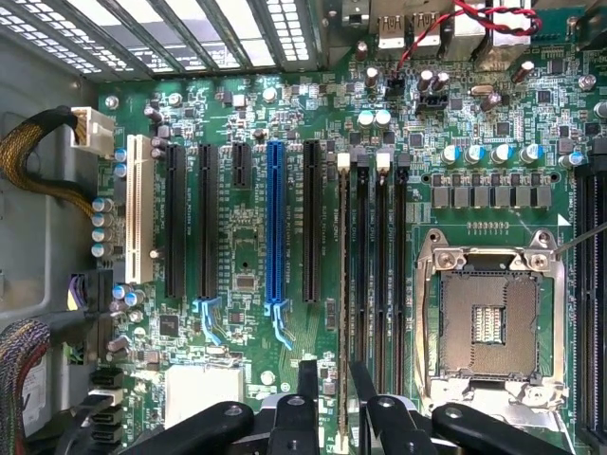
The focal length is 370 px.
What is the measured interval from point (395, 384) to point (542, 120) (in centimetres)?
16.5

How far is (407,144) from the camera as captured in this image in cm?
20.9

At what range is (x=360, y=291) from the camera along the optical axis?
21.0 centimetres

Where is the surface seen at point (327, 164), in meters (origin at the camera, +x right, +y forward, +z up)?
(0.014, 0.215, 0.039)

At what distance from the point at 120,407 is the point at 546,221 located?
0.271m

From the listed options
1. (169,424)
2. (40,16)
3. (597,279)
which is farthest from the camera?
(169,424)

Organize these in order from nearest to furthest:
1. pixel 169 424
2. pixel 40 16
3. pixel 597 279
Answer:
pixel 40 16
pixel 597 279
pixel 169 424

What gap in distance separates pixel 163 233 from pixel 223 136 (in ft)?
0.227

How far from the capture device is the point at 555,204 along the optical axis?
0.651ft

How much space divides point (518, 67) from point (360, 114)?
0.291 feet

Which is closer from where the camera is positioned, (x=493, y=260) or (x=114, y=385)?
(x=493, y=260)

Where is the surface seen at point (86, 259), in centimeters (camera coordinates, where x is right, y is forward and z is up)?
(-13.4, 22.9, -1.7)

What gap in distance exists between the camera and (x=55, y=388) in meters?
0.216

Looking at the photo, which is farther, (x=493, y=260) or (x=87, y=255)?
(x=87, y=255)

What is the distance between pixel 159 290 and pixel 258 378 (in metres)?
0.080

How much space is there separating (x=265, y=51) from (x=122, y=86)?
99 mm

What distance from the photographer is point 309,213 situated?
0.210 metres

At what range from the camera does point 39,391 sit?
20.6cm

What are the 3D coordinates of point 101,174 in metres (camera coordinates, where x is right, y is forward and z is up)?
(-0.126, 0.233, 0.036)

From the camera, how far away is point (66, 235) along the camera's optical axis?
21.7cm

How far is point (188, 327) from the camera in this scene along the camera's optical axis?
0.740ft

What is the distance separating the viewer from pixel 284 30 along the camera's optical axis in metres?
0.175

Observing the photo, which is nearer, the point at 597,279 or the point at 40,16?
the point at 40,16
